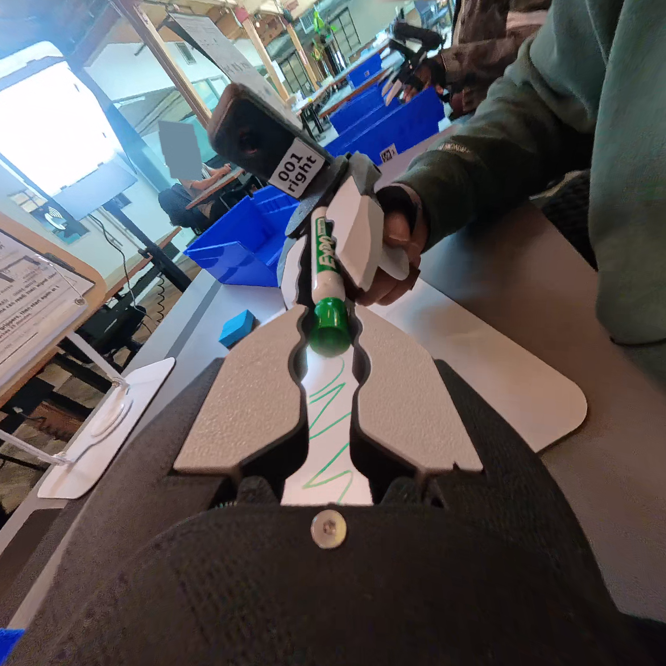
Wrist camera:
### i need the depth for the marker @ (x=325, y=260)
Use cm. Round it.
The depth is 16 cm.

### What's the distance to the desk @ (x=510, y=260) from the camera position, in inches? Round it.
I'd say 11 in.

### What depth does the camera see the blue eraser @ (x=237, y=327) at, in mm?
Somewhere near 417 mm.

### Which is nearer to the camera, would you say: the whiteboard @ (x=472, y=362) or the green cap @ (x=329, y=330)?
The green cap is in front.

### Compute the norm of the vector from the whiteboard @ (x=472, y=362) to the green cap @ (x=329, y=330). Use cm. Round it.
Close to 15 cm.

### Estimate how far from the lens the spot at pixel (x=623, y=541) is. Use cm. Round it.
About 13 cm.

